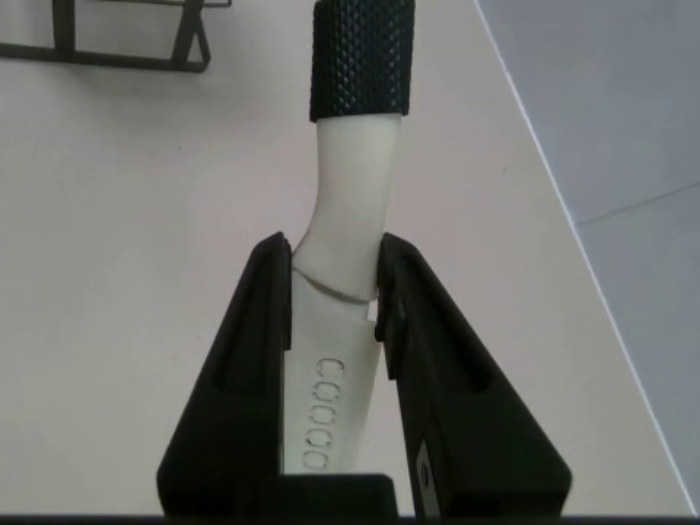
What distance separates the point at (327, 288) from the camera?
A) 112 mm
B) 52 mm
A) 112 mm

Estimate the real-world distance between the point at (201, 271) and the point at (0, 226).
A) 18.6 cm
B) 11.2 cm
B) 11.2 cm

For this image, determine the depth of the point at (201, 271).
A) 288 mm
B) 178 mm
A) 288 mm

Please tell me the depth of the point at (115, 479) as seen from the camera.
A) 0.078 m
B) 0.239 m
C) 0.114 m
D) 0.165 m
B) 0.239 m

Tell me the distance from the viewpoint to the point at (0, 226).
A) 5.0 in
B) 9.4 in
B) 9.4 in

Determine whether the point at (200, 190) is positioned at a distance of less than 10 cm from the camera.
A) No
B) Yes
A) No

